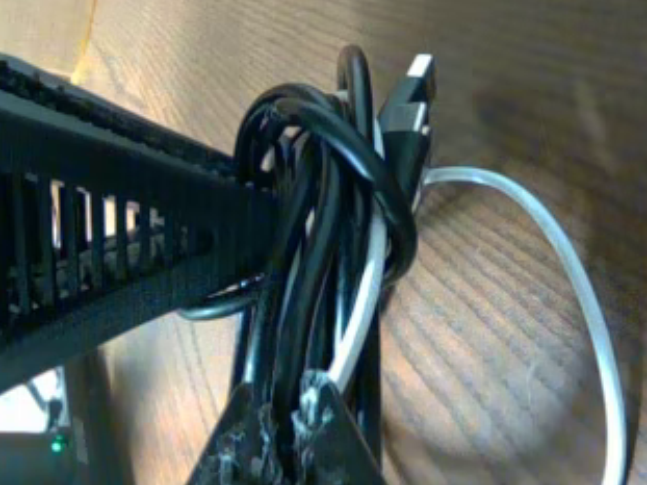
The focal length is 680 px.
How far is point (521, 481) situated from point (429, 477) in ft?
0.103

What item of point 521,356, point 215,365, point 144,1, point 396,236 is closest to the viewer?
point 396,236

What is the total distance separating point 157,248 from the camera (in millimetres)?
133

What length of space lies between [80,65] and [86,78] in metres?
0.073

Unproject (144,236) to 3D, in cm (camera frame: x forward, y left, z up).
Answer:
(13.0, 3.5, 0.1)

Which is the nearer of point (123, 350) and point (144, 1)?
point (123, 350)

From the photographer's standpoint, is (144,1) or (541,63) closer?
(541,63)

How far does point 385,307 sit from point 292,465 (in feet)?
0.410

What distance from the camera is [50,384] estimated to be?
510mm

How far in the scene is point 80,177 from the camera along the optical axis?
12.0 centimetres

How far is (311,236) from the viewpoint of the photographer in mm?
118

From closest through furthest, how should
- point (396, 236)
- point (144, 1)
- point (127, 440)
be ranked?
1. point (396, 236)
2. point (127, 440)
3. point (144, 1)

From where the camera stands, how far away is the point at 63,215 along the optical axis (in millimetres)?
122

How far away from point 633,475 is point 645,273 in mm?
36

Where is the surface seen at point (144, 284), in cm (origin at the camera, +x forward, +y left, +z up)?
(13.0, 3.5, -0.8)

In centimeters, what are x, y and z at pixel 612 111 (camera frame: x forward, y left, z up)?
(13.8, -5.7, 2.6)

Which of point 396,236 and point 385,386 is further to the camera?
point 385,386

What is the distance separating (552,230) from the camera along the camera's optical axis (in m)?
0.149

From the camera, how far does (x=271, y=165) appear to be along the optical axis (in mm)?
140

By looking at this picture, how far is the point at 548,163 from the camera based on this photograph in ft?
0.496

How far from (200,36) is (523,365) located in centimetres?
31.5

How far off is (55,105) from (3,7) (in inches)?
31.41

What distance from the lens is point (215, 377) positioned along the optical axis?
0.316 meters
